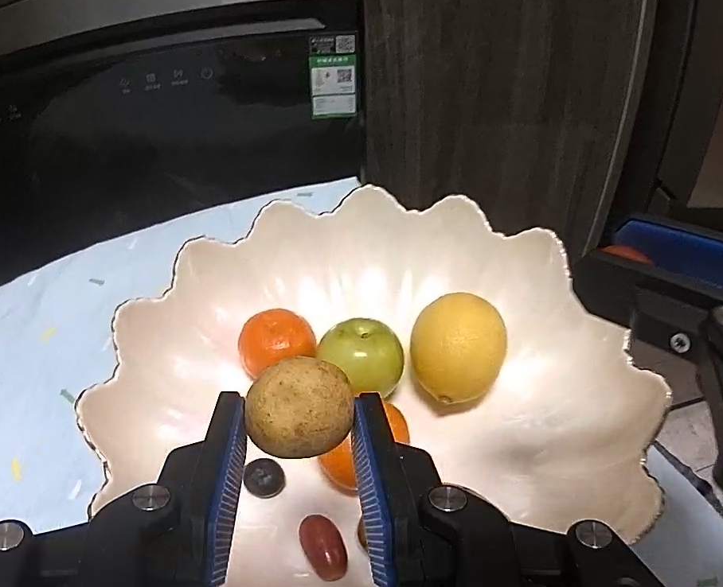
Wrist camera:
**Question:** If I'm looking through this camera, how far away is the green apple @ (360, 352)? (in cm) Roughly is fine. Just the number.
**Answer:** 25

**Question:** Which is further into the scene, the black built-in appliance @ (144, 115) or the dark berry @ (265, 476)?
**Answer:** black built-in appliance

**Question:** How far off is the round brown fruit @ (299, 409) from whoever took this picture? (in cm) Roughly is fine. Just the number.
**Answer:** 11

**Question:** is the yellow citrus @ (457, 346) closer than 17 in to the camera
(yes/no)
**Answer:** Yes

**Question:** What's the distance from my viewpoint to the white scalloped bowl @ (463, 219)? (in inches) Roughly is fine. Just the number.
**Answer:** 12

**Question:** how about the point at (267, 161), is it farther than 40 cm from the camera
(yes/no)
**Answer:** Yes

